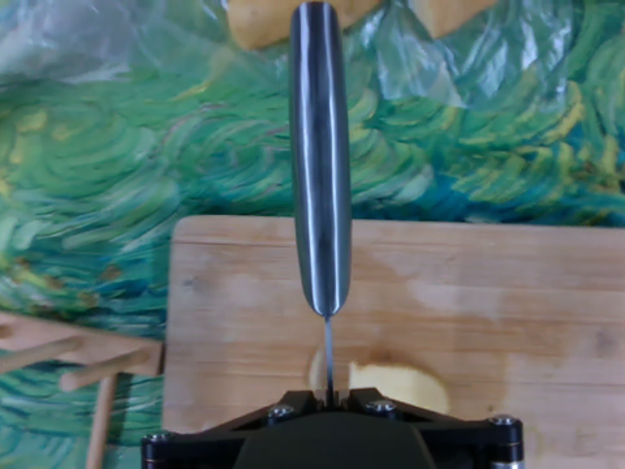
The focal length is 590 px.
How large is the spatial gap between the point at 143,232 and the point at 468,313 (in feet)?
0.612

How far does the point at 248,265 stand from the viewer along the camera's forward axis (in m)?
0.376

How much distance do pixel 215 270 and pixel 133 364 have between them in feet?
0.213

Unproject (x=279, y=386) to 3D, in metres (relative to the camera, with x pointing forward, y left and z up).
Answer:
(0.371, 0.017, -0.081)

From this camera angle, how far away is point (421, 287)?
1.212ft

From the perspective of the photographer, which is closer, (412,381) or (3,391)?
(412,381)

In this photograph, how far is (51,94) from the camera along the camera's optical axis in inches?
15.68

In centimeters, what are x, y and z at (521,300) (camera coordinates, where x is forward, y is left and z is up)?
(36.6, -11.4, -3.5)

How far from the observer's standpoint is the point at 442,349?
0.367m

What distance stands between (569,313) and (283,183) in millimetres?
172

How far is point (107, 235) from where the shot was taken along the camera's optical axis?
0.395m

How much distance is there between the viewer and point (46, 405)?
39.2cm

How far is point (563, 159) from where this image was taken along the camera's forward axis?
382 mm

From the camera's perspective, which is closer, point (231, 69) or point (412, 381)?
point (412, 381)

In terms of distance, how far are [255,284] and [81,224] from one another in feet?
0.350

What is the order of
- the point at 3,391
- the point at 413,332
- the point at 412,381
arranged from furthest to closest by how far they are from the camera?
the point at 3,391 → the point at 413,332 → the point at 412,381

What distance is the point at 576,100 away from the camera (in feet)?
1.269

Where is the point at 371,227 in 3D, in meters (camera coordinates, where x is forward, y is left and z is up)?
(0.373, -0.034, 0.005)

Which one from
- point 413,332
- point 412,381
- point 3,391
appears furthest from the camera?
point 3,391

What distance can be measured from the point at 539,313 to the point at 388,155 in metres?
0.119

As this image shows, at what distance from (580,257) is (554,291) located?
0.023 metres

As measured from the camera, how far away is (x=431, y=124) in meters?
0.386

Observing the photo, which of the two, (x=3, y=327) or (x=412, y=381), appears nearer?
(x=412, y=381)
